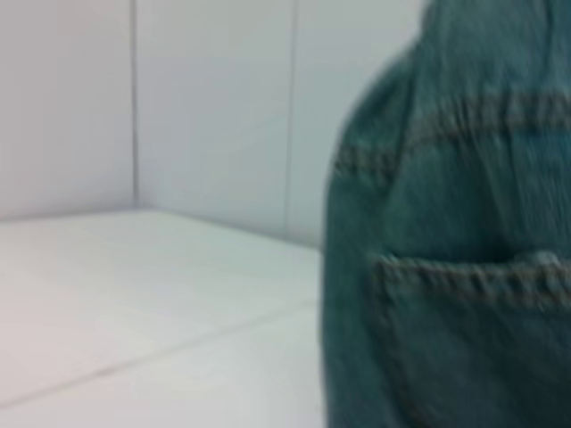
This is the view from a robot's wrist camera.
depth of the wall at (x=214, y=107)
In millimetres, please. Digits only. 1016
Please give distance of point (x=332, y=107) from point (x=291, y=390). In millimetres, please. Digits only. 542
